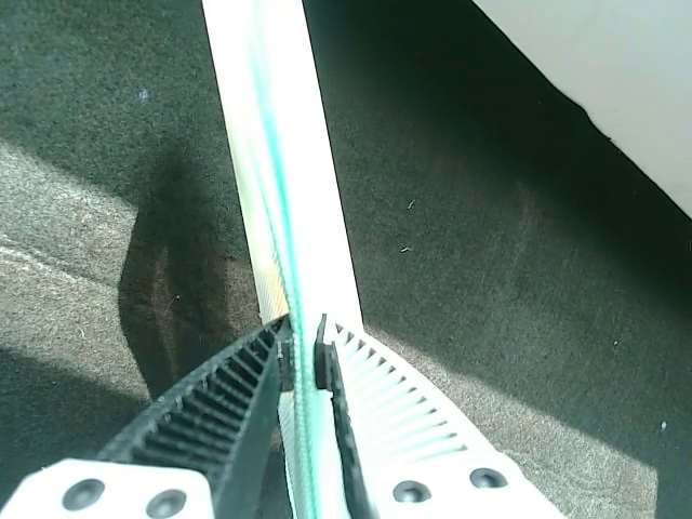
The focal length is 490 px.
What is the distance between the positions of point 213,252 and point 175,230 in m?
0.026

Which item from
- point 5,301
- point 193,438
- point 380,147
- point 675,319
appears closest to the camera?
point 193,438

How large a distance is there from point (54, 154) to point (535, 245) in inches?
14.74

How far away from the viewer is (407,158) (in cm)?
37.9

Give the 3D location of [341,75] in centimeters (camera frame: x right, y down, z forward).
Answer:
(-0.4, -13.3, 35.5)

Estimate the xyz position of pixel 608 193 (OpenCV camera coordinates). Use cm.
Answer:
(26.6, -6.7, 49.9)

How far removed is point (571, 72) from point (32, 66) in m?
0.349

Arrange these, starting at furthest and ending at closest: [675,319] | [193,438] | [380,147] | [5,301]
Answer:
[675,319] → [380,147] → [5,301] → [193,438]

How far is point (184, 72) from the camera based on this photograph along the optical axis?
30.1 centimetres

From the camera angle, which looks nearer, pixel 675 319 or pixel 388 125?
pixel 388 125

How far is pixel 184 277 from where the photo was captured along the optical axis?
0.295 m

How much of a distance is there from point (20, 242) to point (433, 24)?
336mm

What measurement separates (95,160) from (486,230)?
0.966 feet

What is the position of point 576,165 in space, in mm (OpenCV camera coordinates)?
(223, -90, 476)

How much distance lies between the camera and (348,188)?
35.2cm

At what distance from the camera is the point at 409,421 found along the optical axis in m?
0.096

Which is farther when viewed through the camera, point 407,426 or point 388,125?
point 388,125

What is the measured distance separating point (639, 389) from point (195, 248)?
18.17 inches

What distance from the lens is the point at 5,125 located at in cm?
25.3

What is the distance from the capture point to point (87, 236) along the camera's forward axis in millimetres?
269

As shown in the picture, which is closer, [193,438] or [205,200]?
[193,438]

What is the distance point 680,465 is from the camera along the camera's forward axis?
20.63 inches

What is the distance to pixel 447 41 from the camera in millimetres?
407
